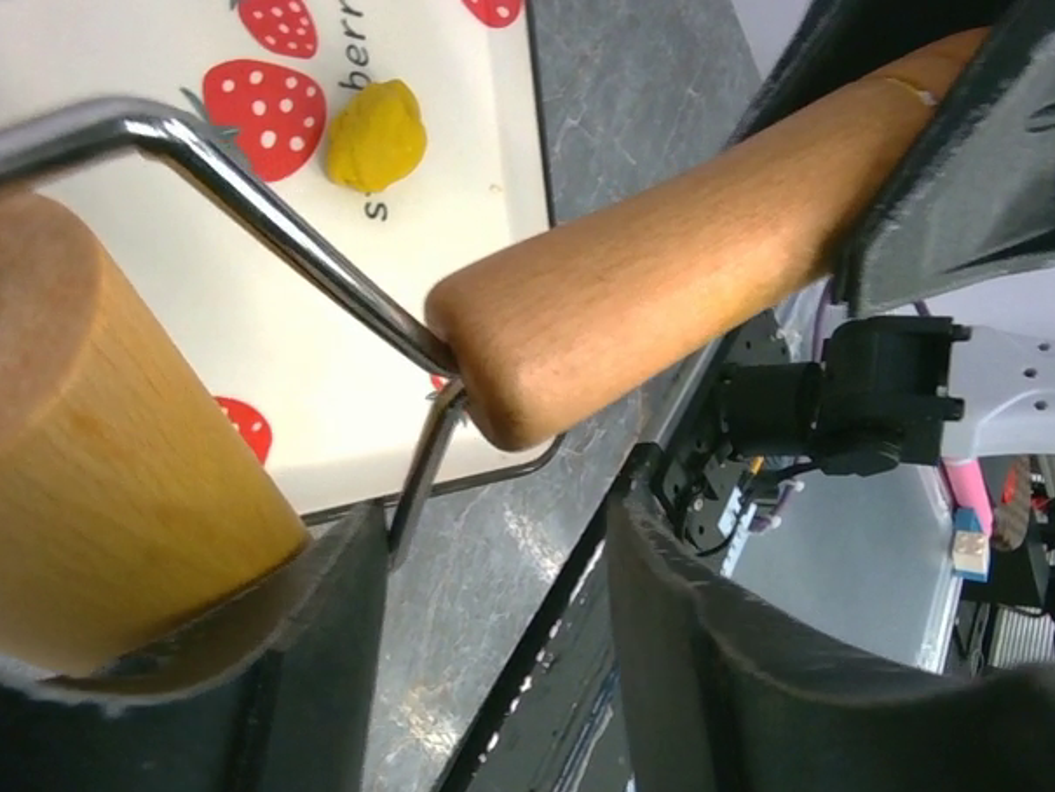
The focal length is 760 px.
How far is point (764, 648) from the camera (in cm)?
7.8
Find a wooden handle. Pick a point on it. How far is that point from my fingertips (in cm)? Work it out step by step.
Where the fingertips would meet: pixel (497, 515), depth ≈ 14.9 cm
Wooden handle: pixel (564, 318), depth ≈ 10.2 cm
Ahead = object depth - fingertip depth = 10.2 - 14.9 = -4.7 cm
Right of the fingertips ≈ 1.0 cm
Down from the fingertips ≈ -3.2 cm
Straight-line distance = sqrt(ahead^2 + right^2 + down^2) = sqrt((-4.7)^2 + 1.0^2 + (-3.2)^2) = 5.8 cm
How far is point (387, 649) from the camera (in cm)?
33.1
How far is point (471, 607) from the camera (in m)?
0.37
